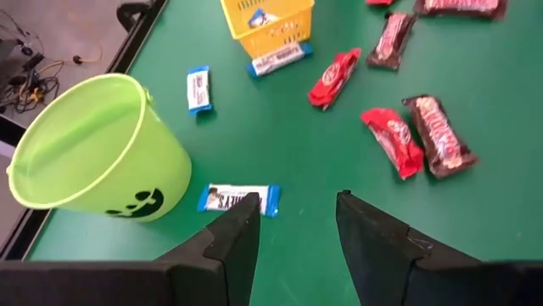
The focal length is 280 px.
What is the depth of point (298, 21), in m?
0.366
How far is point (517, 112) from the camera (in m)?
0.271
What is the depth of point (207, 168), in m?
0.341
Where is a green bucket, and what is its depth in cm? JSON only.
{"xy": [92, 153], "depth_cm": 33.2}
